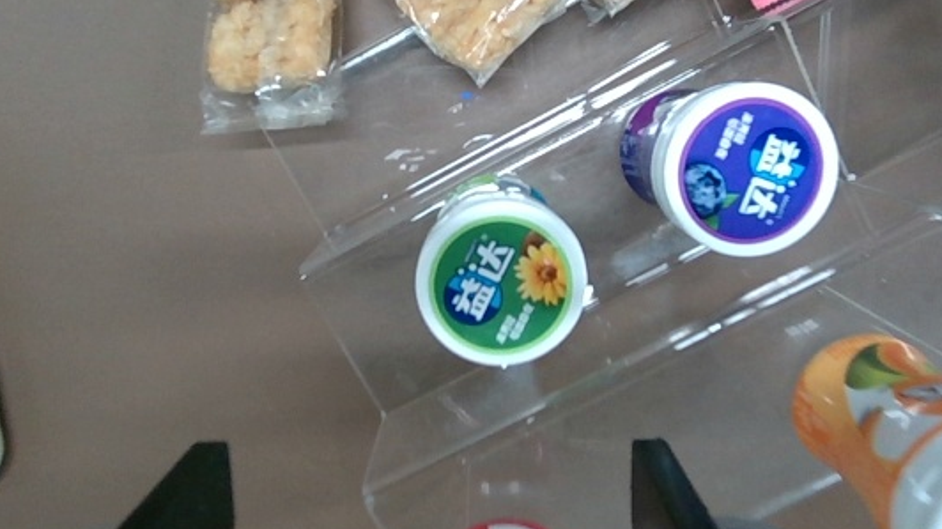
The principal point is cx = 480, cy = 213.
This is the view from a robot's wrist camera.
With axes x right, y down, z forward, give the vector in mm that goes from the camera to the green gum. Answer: (7, 22, 216)
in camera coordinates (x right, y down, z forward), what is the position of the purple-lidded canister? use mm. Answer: (80, -15, 209)
